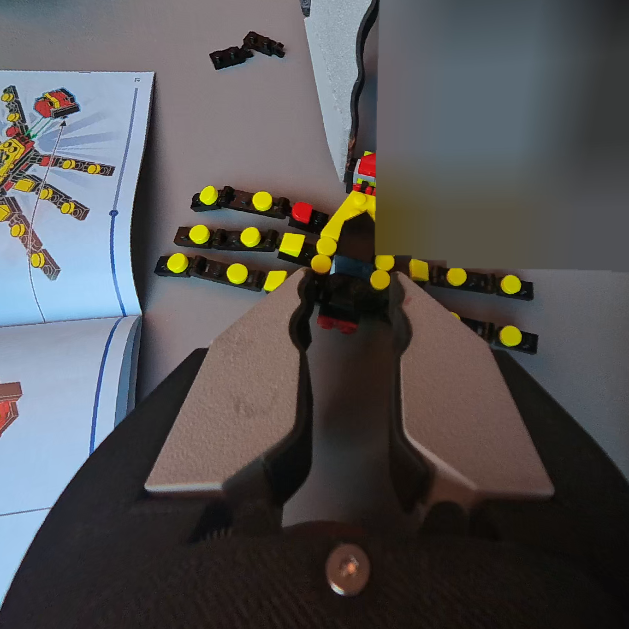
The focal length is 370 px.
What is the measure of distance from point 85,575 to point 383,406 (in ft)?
0.364

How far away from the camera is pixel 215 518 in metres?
0.065

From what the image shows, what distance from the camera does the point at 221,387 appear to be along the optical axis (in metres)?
0.086

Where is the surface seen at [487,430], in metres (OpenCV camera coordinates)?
(0.035, 0.023, 0.070)

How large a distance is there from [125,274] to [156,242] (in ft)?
0.075

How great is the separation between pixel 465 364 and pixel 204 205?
0.130 meters

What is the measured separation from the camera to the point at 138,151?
17.6 cm

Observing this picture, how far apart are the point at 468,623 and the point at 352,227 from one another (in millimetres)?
128

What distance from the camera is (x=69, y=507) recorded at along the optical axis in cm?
6.6

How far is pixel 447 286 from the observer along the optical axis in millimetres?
158

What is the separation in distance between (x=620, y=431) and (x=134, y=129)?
0.838ft

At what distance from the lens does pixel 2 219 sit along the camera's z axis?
0.158m

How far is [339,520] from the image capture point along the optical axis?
0.451 ft

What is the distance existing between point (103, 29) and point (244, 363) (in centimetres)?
21.8

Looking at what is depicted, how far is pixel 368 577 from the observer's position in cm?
5.0

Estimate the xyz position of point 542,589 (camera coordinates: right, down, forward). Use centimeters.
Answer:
(3.0, 3.5, 4.5)

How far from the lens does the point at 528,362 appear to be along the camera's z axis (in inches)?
6.10

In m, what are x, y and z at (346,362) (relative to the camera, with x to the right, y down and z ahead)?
(0.014, 0.020, 0.155)
